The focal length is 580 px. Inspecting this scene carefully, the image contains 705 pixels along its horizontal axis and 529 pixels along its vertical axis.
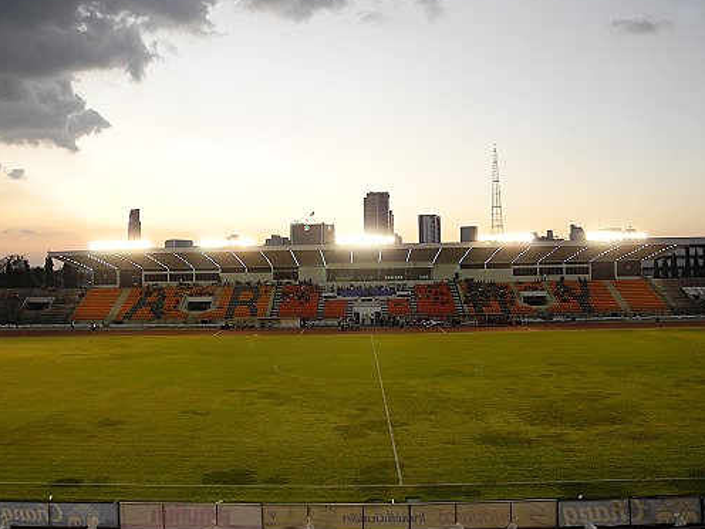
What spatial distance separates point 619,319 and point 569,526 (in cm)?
6522

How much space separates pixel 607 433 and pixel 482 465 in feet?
21.9

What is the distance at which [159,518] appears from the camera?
1524 cm

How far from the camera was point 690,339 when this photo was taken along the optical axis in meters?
53.6

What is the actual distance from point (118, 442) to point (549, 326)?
5654cm

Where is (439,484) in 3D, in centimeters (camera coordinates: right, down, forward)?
(265, 671, 1796)

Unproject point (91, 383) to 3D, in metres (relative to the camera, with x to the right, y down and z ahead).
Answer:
(-16.07, 7.33, 35.32)

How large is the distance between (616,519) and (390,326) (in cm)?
5849

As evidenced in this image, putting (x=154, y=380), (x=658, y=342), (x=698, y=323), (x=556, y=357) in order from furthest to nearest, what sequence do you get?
(x=698, y=323)
(x=658, y=342)
(x=556, y=357)
(x=154, y=380)

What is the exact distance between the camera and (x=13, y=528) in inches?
619

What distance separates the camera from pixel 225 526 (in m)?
15.3

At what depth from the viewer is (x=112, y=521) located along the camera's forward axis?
50.7 ft

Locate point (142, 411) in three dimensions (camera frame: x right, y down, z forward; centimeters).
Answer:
(-1009, 709, 2771)

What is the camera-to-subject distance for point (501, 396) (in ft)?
99.1

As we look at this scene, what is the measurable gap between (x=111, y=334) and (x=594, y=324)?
56.7 metres

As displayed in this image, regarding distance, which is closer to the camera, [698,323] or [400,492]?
[400,492]

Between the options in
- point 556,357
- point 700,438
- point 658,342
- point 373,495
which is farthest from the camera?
point 658,342

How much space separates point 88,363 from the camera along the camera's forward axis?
44.0 m

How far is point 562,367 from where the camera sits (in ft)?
127

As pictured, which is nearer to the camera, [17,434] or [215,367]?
[17,434]

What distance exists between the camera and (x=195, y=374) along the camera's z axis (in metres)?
38.1

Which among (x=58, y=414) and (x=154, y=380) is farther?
(x=154, y=380)

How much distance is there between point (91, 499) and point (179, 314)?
6347 centimetres
